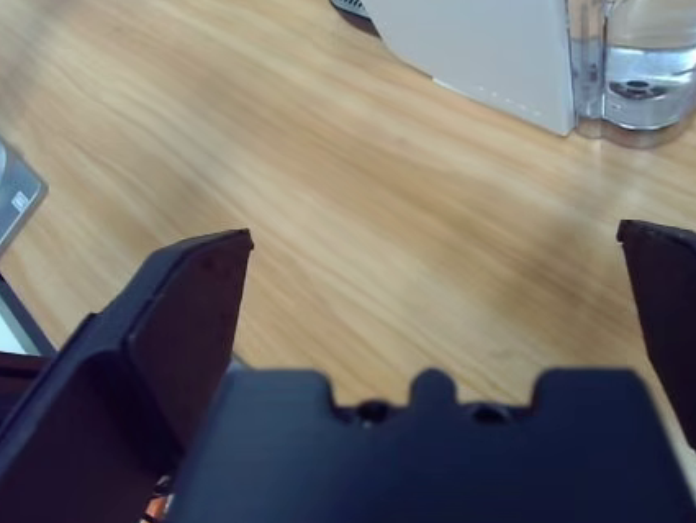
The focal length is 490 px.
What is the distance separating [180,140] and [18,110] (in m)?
0.279

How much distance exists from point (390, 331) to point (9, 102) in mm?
594

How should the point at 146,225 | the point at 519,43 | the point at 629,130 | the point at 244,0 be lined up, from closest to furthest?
1. the point at 519,43
2. the point at 629,130
3. the point at 146,225
4. the point at 244,0

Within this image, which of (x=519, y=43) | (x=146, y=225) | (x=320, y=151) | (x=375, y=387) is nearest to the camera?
(x=519, y=43)

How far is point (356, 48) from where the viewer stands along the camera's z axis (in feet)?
1.425

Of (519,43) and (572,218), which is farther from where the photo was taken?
(572,218)

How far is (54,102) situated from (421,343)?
1.742 ft

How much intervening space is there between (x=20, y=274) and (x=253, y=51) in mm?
319

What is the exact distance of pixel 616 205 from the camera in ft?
0.962

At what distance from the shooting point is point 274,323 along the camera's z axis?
388mm

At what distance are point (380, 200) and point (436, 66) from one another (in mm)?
111

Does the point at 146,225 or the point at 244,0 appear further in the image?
the point at 244,0

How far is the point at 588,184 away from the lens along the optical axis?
30.6cm

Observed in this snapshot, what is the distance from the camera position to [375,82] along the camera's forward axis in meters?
0.413

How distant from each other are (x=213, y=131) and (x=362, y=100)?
0.502 ft

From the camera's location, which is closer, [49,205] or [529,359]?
[529,359]

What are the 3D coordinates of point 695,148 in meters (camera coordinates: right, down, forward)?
(0.221, -0.073, 0.280)

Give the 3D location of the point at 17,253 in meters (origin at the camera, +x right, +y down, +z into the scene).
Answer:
(-0.332, -0.009, 0.554)

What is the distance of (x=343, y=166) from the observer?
15.87 inches

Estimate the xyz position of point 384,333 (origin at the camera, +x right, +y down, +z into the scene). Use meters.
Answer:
(0.025, 0.051, 0.343)

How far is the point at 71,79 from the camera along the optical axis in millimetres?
614

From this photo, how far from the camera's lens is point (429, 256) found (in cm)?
34.4

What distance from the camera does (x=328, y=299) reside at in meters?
0.372
